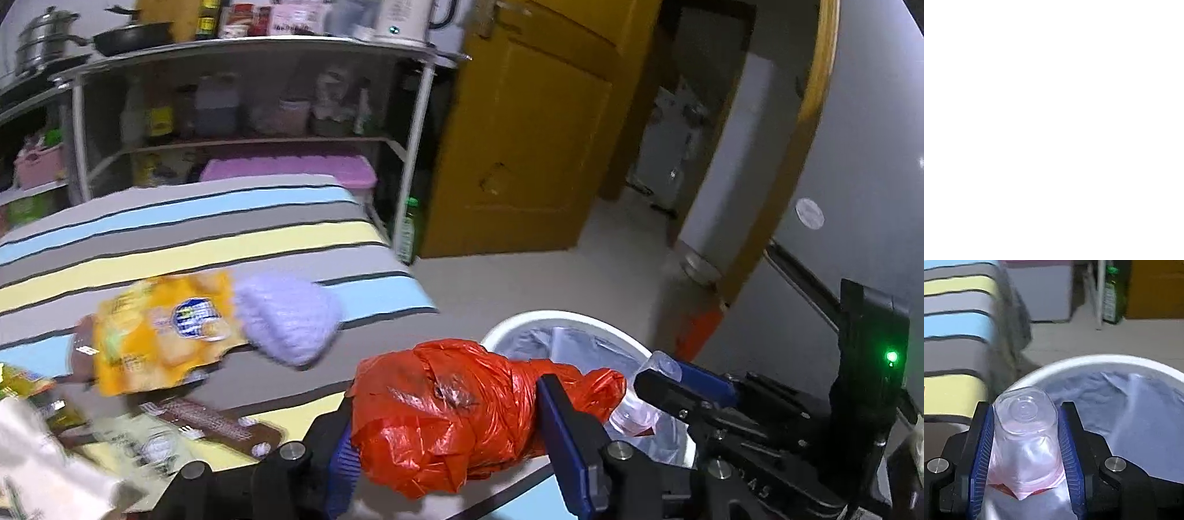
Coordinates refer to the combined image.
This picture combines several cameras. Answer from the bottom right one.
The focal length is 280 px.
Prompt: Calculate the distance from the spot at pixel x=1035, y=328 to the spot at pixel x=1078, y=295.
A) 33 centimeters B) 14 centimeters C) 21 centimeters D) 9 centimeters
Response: A) 33 centimeters

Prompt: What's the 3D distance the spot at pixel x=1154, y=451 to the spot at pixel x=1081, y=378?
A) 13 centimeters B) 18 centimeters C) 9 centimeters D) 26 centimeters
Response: A) 13 centimeters

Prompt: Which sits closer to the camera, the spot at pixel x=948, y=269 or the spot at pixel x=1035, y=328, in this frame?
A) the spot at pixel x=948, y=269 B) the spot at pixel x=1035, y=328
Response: A) the spot at pixel x=948, y=269

